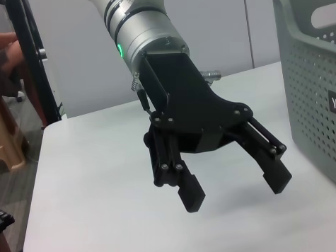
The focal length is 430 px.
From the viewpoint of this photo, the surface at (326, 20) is 857 millimetres away.
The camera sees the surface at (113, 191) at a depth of 541 millimetres.
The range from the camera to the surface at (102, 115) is 788 millimetres.
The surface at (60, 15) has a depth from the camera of 781 millimetres.
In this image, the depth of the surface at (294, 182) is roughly 474 millimetres.
